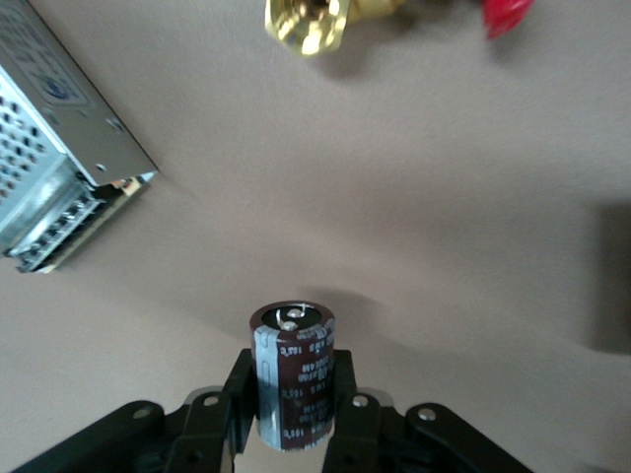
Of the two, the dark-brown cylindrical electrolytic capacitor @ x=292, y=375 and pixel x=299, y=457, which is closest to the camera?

The dark-brown cylindrical electrolytic capacitor @ x=292, y=375.

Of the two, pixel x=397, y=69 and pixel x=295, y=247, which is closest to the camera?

Pixel x=397, y=69.

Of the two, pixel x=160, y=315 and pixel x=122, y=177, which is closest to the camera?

Pixel x=122, y=177.

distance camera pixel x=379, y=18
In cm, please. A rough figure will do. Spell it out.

Fourteen centimetres.

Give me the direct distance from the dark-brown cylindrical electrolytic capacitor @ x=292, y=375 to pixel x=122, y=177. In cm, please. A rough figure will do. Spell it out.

Eleven centimetres.

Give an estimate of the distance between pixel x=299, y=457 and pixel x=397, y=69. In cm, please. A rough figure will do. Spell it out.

Twenty-one centimetres.

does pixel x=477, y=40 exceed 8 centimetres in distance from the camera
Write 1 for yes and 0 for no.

1

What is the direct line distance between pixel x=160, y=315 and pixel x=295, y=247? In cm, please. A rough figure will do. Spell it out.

Nine centimetres.

